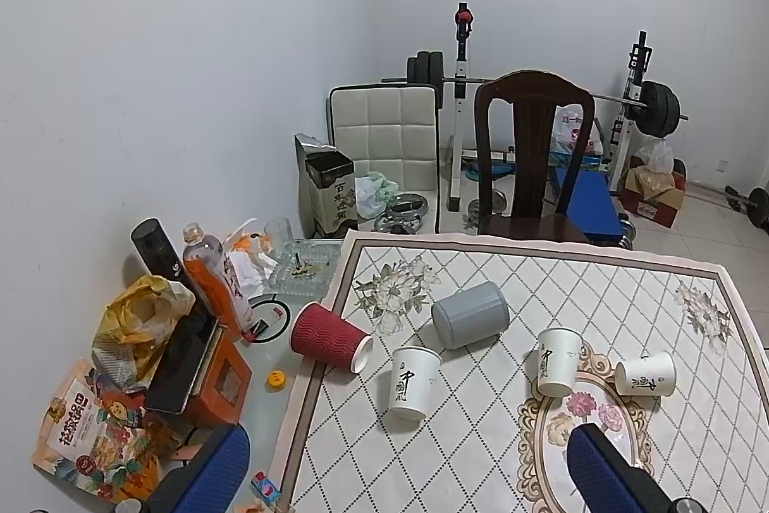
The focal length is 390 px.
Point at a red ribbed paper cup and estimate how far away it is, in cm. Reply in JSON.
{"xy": [319, 335], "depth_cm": 57.3}
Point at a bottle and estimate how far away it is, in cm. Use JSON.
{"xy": [207, 264], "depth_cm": 54.0}
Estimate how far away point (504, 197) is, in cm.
203.1
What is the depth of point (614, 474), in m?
0.087
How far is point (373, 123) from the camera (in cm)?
134.6
